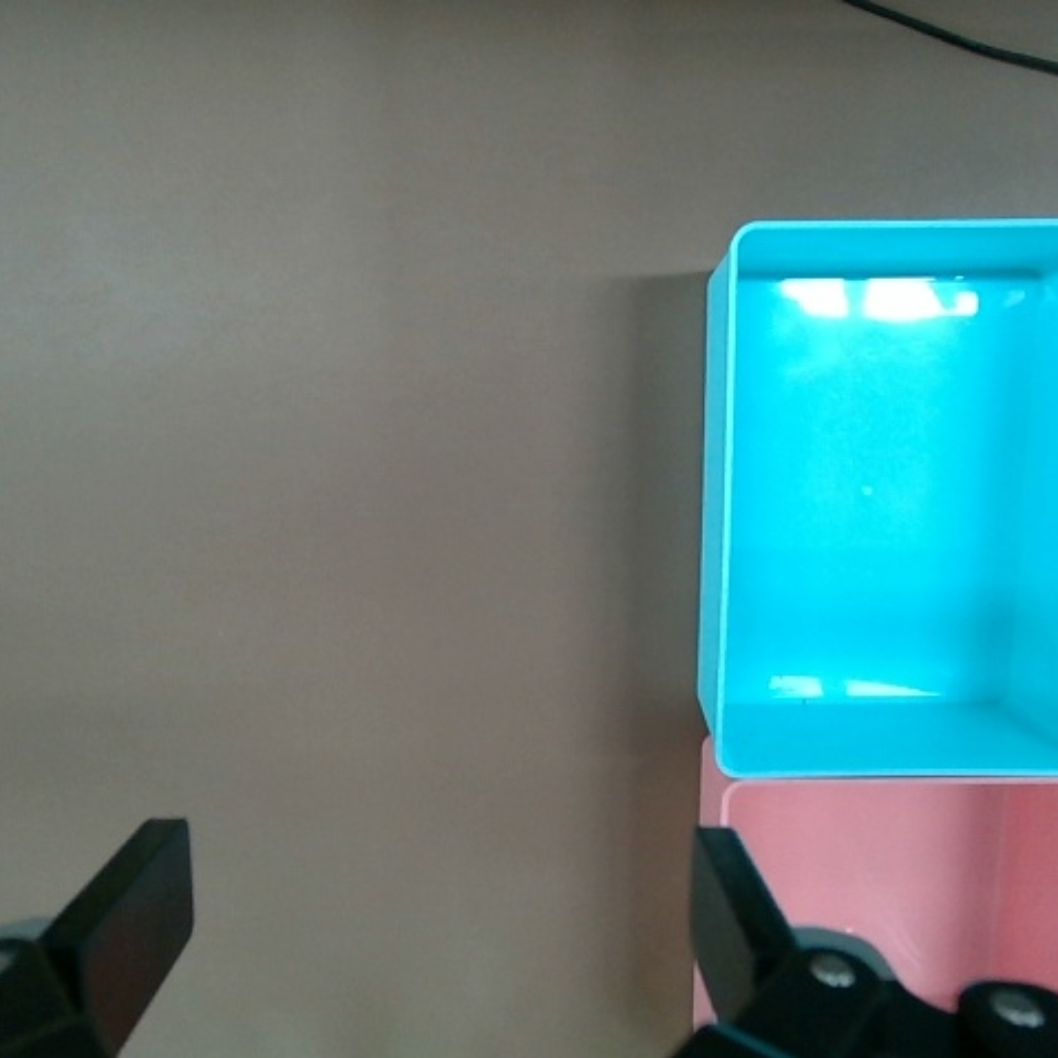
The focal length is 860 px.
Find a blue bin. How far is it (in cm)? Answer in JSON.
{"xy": [933, 387], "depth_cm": 57.5}
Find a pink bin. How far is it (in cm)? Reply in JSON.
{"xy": [972, 882], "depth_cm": 62.2}
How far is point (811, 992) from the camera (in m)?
0.101
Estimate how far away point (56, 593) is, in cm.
60.2
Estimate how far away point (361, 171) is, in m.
0.558
